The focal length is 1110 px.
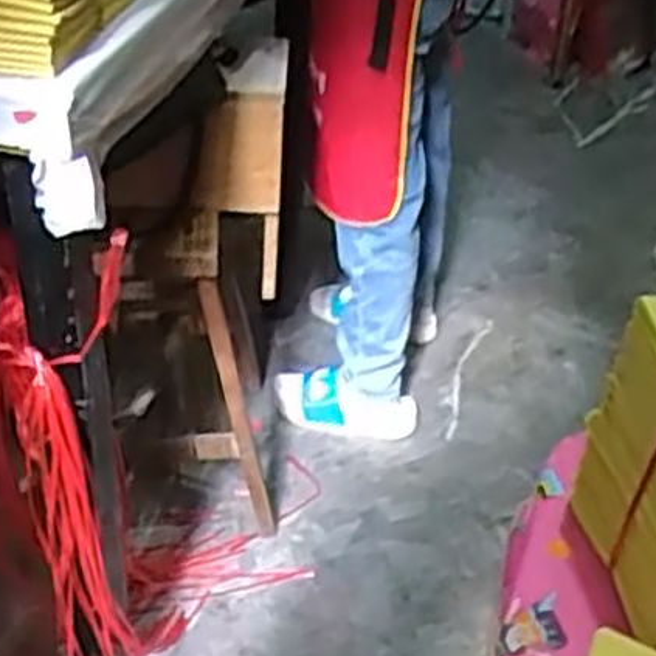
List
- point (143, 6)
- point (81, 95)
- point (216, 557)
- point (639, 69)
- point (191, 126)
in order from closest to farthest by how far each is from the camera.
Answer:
point (81, 95) < point (143, 6) < point (191, 126) < point (216, 557) < point (639, 69)

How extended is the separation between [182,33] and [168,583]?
0.774 meters

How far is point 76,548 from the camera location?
1.157 meters

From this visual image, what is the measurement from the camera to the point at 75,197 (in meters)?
0.918

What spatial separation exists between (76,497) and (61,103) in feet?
1.423

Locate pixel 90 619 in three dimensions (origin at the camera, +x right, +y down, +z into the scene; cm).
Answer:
(-27.6, 33.9, 126.4)

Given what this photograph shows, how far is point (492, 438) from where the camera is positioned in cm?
172.7

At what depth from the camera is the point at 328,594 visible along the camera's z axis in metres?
1.525

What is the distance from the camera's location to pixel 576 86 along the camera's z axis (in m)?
2.653

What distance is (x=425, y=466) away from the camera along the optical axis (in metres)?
1.705

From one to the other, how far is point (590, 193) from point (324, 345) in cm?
60.3

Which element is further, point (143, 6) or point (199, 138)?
point (199, 138)

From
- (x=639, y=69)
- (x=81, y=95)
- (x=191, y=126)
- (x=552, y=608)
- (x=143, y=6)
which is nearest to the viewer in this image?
(x=552, y=608)

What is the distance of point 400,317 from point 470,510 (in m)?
0.299

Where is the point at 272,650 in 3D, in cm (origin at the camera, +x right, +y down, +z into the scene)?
(-7.4, 42.6, 145.0)

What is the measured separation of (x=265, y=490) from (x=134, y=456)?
210 millimetres

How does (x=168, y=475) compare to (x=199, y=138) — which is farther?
(x=168, y=475)

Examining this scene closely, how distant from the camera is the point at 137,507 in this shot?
5.375ft

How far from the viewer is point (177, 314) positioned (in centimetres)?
170.4

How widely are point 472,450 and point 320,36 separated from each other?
2.149ft

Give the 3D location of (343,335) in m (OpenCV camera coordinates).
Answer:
(0.022, 0.013, 1.682)

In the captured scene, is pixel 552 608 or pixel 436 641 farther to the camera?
pixel 436 641

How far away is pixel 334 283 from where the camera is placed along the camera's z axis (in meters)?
1.971
